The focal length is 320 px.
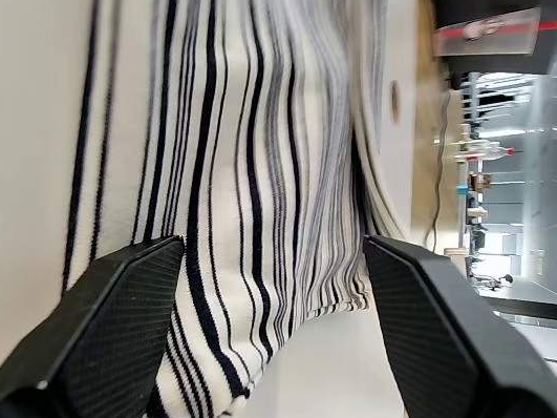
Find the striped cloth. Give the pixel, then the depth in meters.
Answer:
(259,164), 0.138 meters

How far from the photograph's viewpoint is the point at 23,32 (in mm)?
83

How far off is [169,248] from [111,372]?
1.27 inches

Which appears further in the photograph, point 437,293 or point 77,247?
point 77,247

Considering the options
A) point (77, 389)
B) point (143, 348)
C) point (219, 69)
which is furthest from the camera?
point (219, 69)

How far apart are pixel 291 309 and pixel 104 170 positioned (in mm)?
111

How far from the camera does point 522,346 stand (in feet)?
0.175

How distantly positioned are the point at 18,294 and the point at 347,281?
194mm

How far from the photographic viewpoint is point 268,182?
14.2 cm

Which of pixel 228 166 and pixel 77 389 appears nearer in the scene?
pixel 77 389

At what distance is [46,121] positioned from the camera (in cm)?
8.5

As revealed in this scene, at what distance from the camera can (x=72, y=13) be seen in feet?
0.301

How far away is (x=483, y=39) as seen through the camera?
66.2cm

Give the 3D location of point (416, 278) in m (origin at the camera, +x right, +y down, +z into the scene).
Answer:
(0.029, 0.015, 0.066)

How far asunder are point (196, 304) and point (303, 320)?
0.294 feet

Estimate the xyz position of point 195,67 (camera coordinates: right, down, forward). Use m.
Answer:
(-0.027, -0.046, 0.108)

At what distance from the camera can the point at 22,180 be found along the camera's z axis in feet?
0.262

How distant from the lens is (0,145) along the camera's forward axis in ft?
0.254
